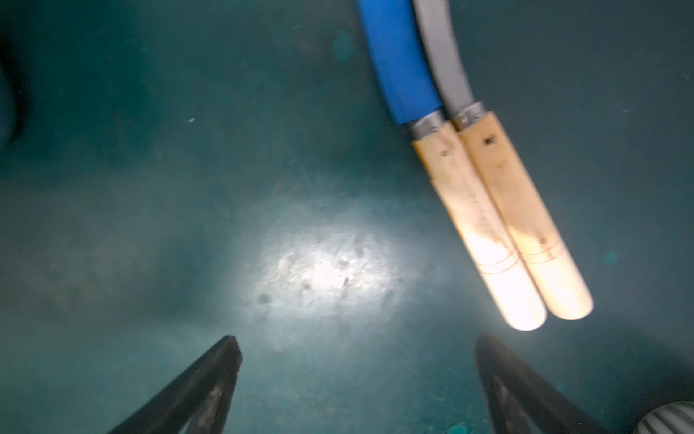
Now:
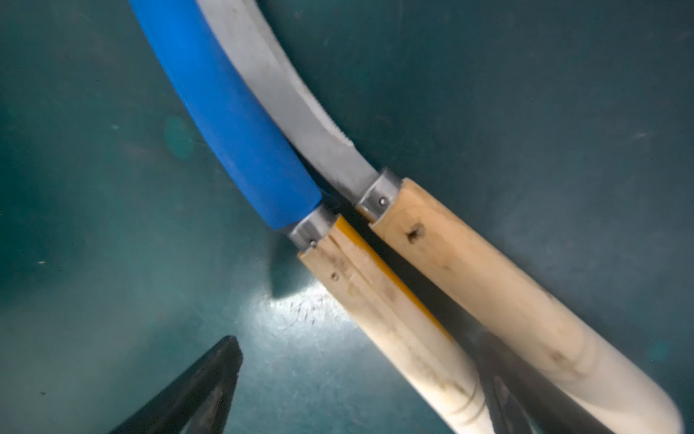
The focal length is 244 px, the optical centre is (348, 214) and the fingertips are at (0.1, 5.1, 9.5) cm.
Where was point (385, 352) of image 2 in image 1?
[459, 215]
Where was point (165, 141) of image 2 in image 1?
[331, 46]
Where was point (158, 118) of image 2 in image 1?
[332, 28]
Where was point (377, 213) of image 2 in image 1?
[469, 123]
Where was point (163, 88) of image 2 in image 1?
[343, 8]
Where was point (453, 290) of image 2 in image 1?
[497, 184]
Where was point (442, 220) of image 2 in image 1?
[504, 139]
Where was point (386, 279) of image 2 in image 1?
[471, 164]
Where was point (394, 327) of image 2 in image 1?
[475, 194]
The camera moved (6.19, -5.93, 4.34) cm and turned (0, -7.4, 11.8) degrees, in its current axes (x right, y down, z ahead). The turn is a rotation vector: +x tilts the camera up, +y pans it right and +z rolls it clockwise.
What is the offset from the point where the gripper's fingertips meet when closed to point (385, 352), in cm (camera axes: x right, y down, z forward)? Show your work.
Same point in image 1: (459, 215)
Lens distortion: small
Corrected for the turn = (459, 215) rotated by (0, 7.4, -11.8) degrees = (497, 187)
Disparity in y = 187 - 352 = -165 px
Pixels from centre = 187 - 214 = -27 px
Depth = (focal length · move down - pixels from centre · move ahead) / disparity = (244 · (-5.93) - (-27) · 4.34) / (-165) = (-1446.92 - (-117.18)) / (-165) = -1329.74 / (-165) = 8.1 cm
Right of the camera ≈ 1.2 cm
Down from the camera ≈ 4.3 cm
Offset = (right, down, depth) - fingertips = (1.2, 4.3, 8.1) - (0.1, 5.1, 9.5) = (1.1, -0.8, -1.4) cm
Would closing now pinch that exact spot? maybe
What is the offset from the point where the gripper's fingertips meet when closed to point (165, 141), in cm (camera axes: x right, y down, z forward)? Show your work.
Same point in image 1: (331, 46)
Lens distortion: small
Corrected for the turn = (331, 46) rotated by (0, 7.4, -11.8) degrees = (329, 51)
Disparity in x = 329 - 165 = 164 px
Pixels from centre = 329 - 348 = -19 px
Depth = (focal length · move right - pixels from centre · move ahead) / disparity = (244 · 6.19 - (-19) · 4.34) / 164 = (1510.36 - (-82.46)) / 164 = 1592.82 / 164 = 9.7 cm
Right of the camera ≈ -7.3 cm
Down from the camera ≈ -2.7 cm
Offset = (right, down, depth) - fingertips = (-7.3, -2.7, 9.7) - (0.1, 5.1, 9.5) = (-7.4, -7.8, 0.2) cm
Would closing now pinch that exact spot? no
